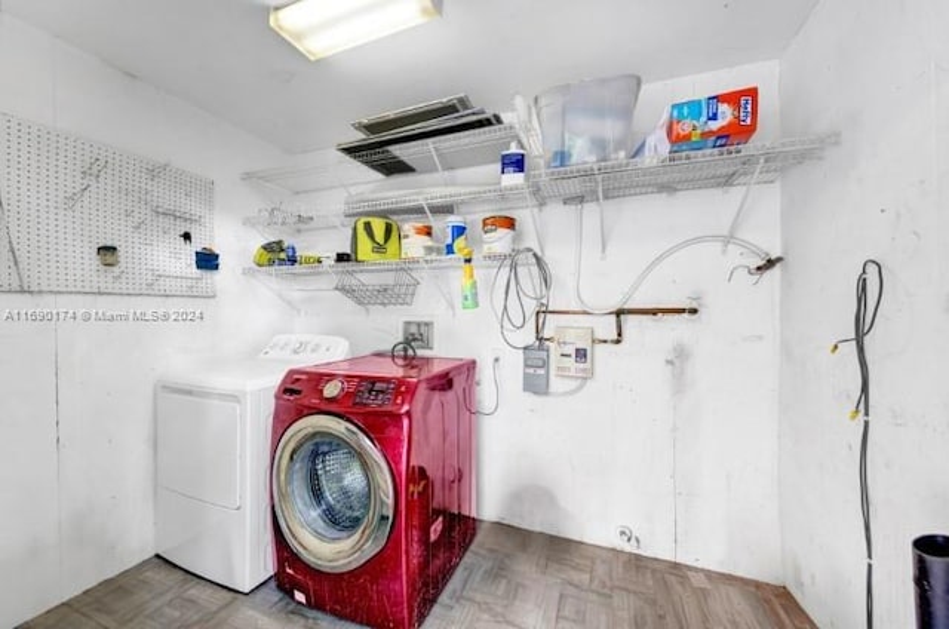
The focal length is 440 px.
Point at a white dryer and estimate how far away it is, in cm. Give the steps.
Pixel: (224, 459)
Endpoints: (194, 571), (275, 337)
Apparent span = sqrt((275 - 194)^2 + (571 - 337)^2) = 248 px
Physical span: about 97.7 cm
Depth = focal length * physical span / apparent span = 440 * 97.7 / 248 = 173.3 cm
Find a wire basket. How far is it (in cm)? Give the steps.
Pixel: (380, 288)
Endpoints: (337, 288), (415, 288)
Apparent span = 415 - 337 = 78 px
Physical span: about 42.6 cm
Depth = focal length * physical span / apparent span = 440 * 42.6 / 78 = 240.3 cm
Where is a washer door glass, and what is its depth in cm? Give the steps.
Pixel: (331, 493)
Endpoints: (315, 416), (349, 568)
Apparent span = sqrt((349 - 315)^2 + (568 - 416)^2) = 156 px
Physical span: about 57.7 cm
Depth = focal length * physical span / apparent span = 440 * 57.7 / 156 = 162.7 cm
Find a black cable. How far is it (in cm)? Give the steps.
Pixel: (522, 291)
Endpoints: (512, 347), (530, 248)
Apparent span = sqrt((530 - 512)^2 + (347 - 248)^2) = 101 px
Physical span: about 47.9 cm
Depth = focal length * physical span / apparent span = 440 * 47.9 / 101 = 208.7 cm
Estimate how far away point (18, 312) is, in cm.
153.8
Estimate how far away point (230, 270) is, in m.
2.250
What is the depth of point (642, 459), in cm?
187.1
